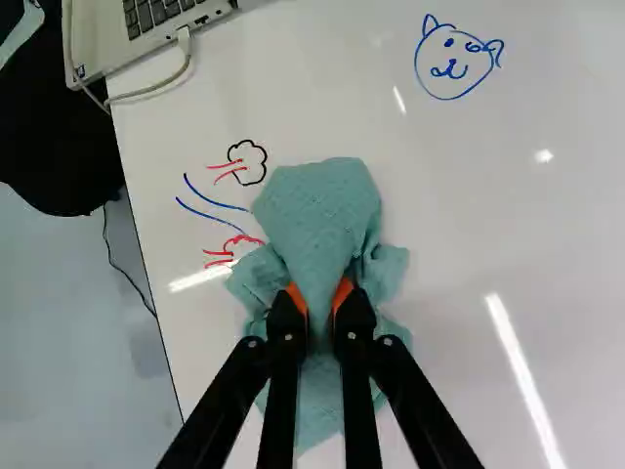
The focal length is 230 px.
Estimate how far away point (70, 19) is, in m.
0.27
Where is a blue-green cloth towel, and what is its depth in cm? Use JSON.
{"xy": [328, 204], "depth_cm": 17.4}
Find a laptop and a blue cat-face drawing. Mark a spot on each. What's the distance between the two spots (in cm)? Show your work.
Laptop: at (113, 33), depth ≈ 26.5 cm
Blue cat-face drawing: at (454, 61), depth ≈ 21.9 cm
Offset in the image plane ≈ 38.3 cm
Depth offset = 26.5 - 21.9 = 4.6 cm
Straight-line distance = √(offset in the image plane² + depth offset²) = √(38.3² + 4.6²) = 38.6 cm
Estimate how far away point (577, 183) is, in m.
0.19
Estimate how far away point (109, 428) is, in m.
1.06
